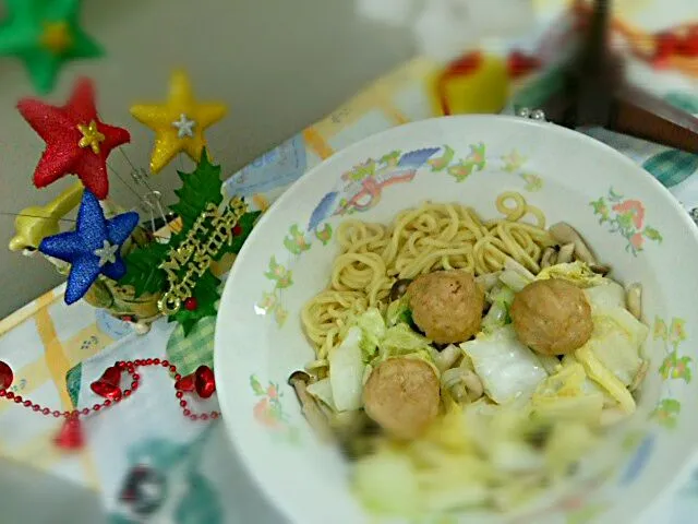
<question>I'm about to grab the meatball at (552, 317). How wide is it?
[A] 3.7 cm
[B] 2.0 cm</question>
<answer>[A]</answer>
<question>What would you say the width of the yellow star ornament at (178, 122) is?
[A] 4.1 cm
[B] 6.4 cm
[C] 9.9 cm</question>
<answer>[A]</answer>
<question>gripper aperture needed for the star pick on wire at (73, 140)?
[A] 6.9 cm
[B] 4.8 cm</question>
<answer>[B]</answer>
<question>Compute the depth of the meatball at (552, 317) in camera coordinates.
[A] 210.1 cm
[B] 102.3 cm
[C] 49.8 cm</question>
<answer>[C]</answer>
